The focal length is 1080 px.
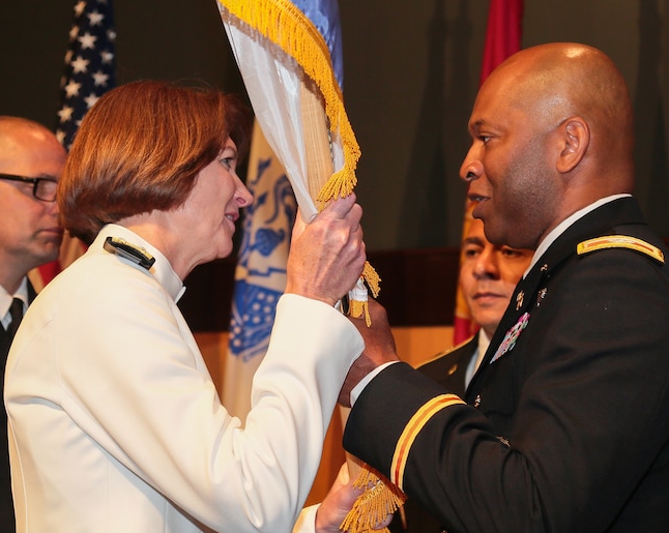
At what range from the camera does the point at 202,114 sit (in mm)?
1777

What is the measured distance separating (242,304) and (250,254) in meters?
0.18

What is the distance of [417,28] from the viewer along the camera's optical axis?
4.49 m

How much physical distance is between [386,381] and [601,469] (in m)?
0.36

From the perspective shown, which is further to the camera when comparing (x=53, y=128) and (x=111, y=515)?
(x=53, y=128)

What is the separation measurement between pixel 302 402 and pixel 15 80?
4.28 meters

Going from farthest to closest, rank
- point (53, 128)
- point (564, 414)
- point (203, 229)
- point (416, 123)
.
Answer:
point (53, 128)
point (416, 123)
point (203, 229)
point (564, 414)

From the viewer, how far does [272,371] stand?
5.04 feet

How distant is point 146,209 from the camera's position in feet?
5.59

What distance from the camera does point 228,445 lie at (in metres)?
1.45

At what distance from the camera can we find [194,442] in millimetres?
1433

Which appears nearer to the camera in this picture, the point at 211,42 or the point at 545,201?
the point at 545,201

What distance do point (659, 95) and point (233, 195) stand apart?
107 inches

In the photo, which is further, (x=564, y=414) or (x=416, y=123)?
(x=416, y=123)

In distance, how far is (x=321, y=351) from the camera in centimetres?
157

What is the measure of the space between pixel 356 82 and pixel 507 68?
2.69 metres

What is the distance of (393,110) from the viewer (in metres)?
4.51

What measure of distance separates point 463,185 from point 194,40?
1499mm

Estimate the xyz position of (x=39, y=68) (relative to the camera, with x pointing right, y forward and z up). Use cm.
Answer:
(-146, 531, 98)

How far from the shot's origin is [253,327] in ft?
12.4

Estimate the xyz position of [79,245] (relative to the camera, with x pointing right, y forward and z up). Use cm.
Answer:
(-91, 381, 7)

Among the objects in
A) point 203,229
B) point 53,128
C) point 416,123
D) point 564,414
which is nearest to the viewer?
point 564,414

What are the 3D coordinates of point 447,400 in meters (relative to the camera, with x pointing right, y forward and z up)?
(0.17, 1.60, -0.20)
